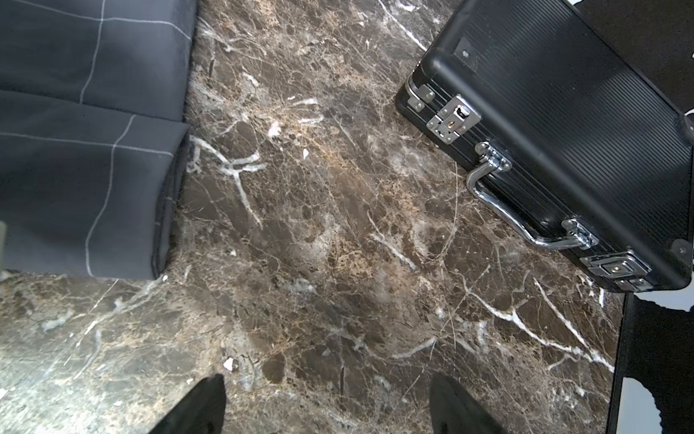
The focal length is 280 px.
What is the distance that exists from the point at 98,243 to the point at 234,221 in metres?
0.082

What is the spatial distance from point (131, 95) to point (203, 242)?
0.376 ft

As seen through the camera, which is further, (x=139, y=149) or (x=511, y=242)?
(x=511, y=242)

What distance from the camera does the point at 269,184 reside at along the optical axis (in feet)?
0.704

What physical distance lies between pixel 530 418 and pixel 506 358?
4.7 cm

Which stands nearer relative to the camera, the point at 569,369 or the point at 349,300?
the point at 349,300

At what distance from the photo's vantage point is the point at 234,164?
0.208m

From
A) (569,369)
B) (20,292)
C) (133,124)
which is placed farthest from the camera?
(569,369)

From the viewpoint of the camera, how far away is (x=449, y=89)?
0.234 metres

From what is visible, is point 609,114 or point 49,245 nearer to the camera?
point 49,245

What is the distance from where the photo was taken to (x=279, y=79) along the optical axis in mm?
242

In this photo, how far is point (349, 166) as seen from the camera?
0.245 m

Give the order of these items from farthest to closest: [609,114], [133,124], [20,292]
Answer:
[609,114], [133,124], [20,292]

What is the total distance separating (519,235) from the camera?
296 millimetres

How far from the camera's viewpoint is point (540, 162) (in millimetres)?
248

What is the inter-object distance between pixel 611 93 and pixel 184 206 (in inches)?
16.14

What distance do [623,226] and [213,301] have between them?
1.112 ft

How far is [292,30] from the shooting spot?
26.0cm

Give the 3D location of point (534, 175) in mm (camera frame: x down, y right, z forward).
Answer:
(-33, 159, 255)

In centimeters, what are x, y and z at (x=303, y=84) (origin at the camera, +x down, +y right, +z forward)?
(-11.0, -4.1, 25.0)

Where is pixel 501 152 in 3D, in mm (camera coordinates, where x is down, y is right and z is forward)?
(-51, 130, 252)

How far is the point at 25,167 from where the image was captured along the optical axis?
15.7 cm

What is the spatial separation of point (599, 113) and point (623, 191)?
74 millimetres
